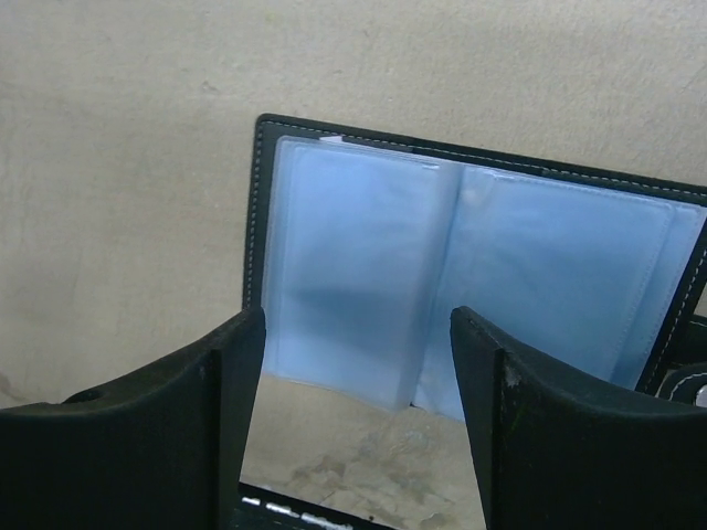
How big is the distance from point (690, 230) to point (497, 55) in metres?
0.080

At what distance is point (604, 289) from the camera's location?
0.453 ft

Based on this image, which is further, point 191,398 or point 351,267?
point 351,267

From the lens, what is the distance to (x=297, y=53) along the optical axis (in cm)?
15.0

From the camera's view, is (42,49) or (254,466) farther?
(254,466)

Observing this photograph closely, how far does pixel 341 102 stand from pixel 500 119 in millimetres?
54

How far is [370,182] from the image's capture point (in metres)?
0.146

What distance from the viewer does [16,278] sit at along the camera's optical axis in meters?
0.212

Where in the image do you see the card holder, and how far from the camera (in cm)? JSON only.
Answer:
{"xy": [365, 265], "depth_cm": 15.4}

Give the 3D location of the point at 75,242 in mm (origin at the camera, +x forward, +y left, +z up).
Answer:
(197, 131, 13)

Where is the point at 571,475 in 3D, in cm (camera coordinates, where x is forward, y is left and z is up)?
(6.5, -3.2, -3.1)

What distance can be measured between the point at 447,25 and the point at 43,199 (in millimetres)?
186

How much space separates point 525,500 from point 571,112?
0.373ft

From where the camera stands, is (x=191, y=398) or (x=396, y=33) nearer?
(x=191, y=398)

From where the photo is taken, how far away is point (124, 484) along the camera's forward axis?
6.4cm

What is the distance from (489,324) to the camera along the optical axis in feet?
0.411

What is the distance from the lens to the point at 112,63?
16.7 centimetres

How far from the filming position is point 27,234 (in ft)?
0.663
